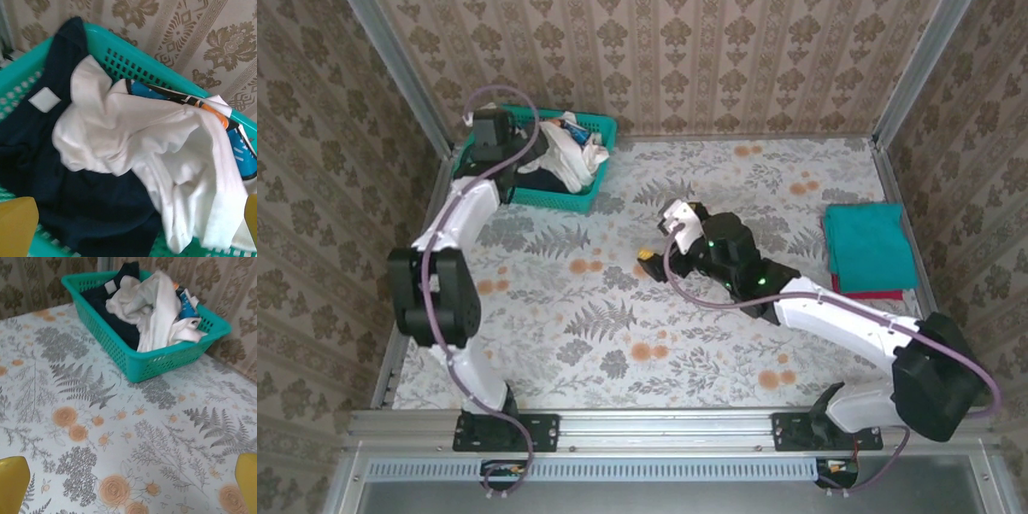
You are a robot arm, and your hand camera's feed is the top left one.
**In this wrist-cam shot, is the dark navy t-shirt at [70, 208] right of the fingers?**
no

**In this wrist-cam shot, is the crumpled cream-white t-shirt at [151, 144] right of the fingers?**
yes

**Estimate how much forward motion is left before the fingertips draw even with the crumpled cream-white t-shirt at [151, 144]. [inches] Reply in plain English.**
The along-axis distance from the fingertips to the crumpled cream-white t-shirt at [151, 144] works out to 4.4in.

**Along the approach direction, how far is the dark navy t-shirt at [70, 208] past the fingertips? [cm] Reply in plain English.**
The forward distance from the fingertips along the gripper's pointing direction to the dark navy t-shirt at [70, 208] is 8.5cm.

